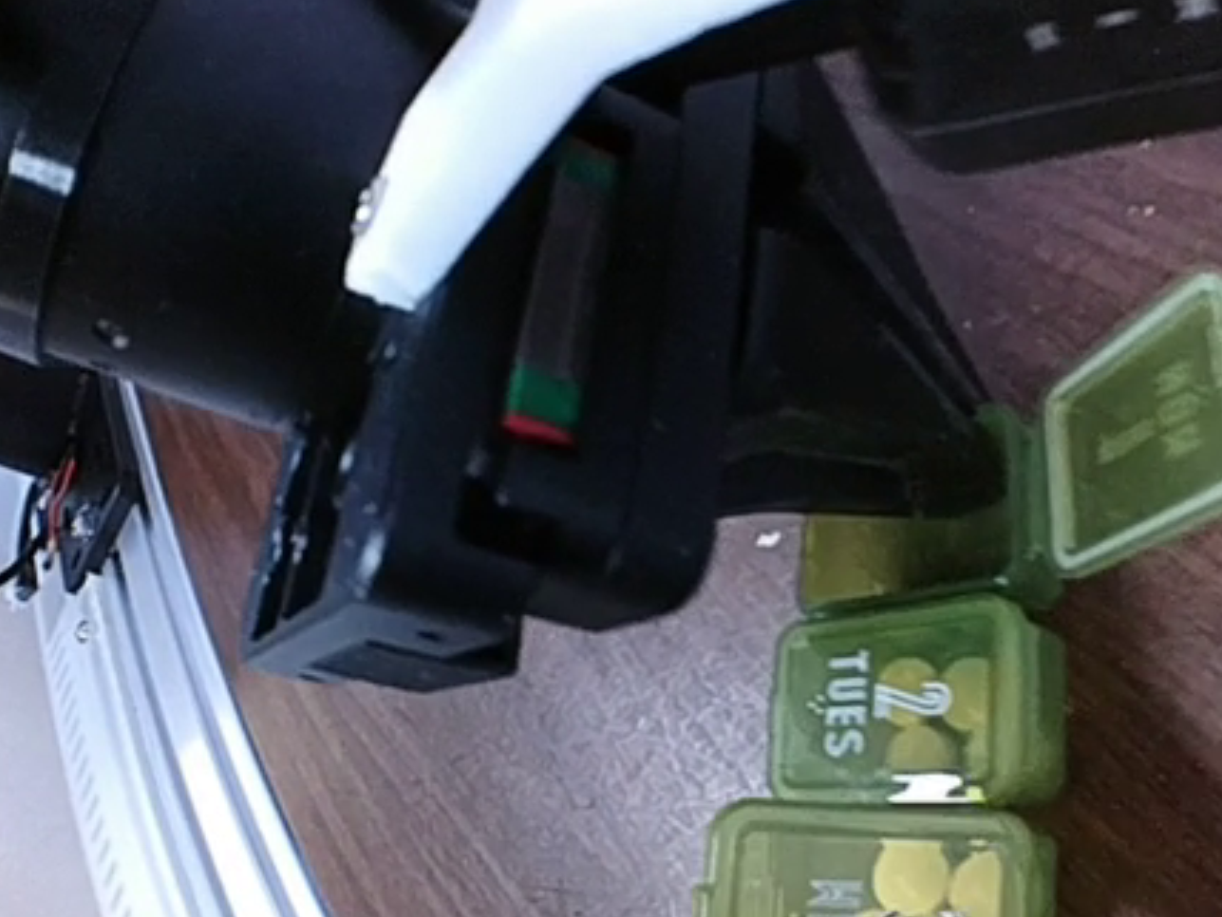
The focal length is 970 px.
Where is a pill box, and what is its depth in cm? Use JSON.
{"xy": [935, 699], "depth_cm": 12.8}
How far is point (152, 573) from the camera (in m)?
0.335
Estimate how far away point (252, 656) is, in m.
0.103
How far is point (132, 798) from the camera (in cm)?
29.8
